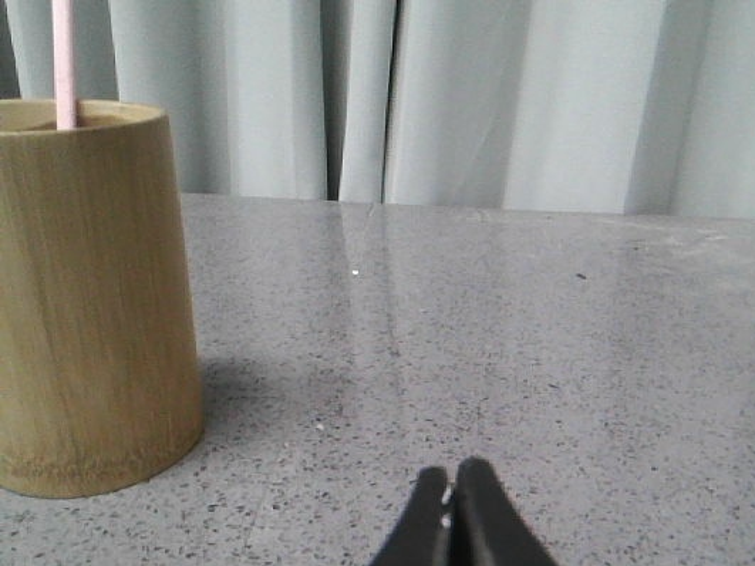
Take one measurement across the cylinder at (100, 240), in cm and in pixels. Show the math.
True size ≈ 14.9 cm
Edges: (100, 101), (100, 492)
Size in the image = 492 - 101 = 391 px
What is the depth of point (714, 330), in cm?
42.4
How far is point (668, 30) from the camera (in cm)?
62.1
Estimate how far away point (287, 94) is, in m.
0.627
